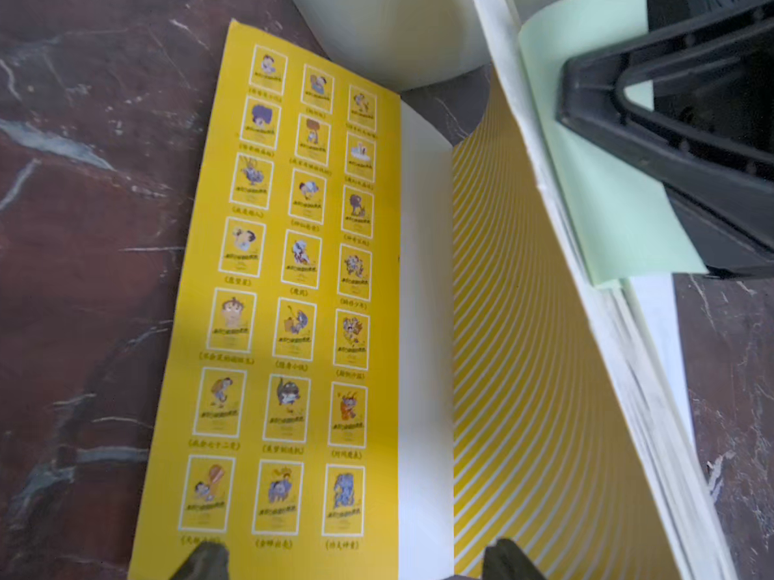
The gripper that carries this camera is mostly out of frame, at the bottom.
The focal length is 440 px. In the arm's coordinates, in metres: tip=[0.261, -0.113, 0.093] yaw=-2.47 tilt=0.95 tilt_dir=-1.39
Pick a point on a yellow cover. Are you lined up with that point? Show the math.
Yellow cover: pixel (274, 443)
Where the gripper would land, going straight down: (246, 526)
Gap right in the image: about 0.008 m
Gap up in the image: about 0.024 m
Image right, in the arm's axes = (cos(yaw), sin(yaw)) = (cos(-2.47), sin(-2.47)) = (-0.783, -0.622)
Image up, in the arm's axes = (-sin(yaw), cos(yaw)) = (0.622, -0.783)
Move = gap right * image right + gap up * image up = 0.008 * (-0.783, -0.622) + 0.024 * (0.622, -0.783) = (0.009, -0.024) m
Target = tip + move = (0.261, -0.113) + (0.009, -0.024) = (0.270, -0.137) m
Length of the move = sqrt(0.009^2 + (-0.024)^2) = 0.026 m
Lined up (within 0.02 m)? 0.026 >= 0.02, so no
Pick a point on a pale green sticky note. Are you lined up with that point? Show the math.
Pale green sticky note: pixel (630, 235)
Where the gripper would land, going straight down: (246, 526)
Gap right in the image: about 0.050 m
Gap up in the image: about 0.066 m
Image right, in the arm's axes = (cos(yaw), sin(yaw)) = (cos(-2.47), sin(-2.47)) = (-0.783, -0.622)
Image up, in the arm's axes = (-sin(yaw), cos(yaw)) = (0.622, -0.783)
Move = gap right * image right + gap up * image up = 0.050 * (-0.783, -0.622) + 0.066 * (0.622, -0.783) = (0.002, -0.083) m
Target = tip + move = (0.261, -0.113) + (0.002, -0.083) = (0.263, -0.196) m
Length of the move = sqrt(0.002^2 + (-0.083)^2) = 0.083 m
Lined up (within 0.02 m)? 0.083 >= 0.02, so no
